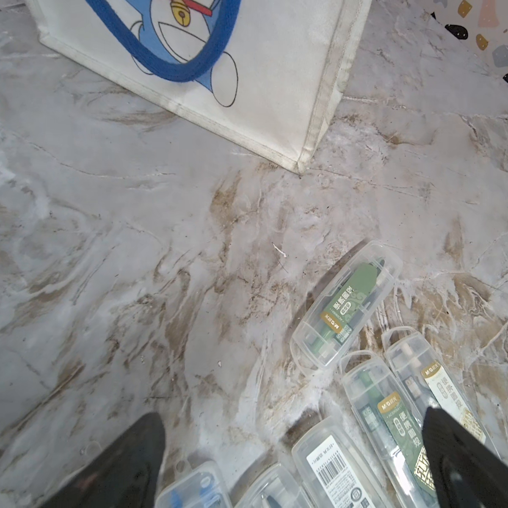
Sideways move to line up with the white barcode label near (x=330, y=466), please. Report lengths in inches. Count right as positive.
1.0

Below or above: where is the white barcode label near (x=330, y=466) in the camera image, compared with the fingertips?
below

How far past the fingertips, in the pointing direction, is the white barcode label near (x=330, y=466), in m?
0.062

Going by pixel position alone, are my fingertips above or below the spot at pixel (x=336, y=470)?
above

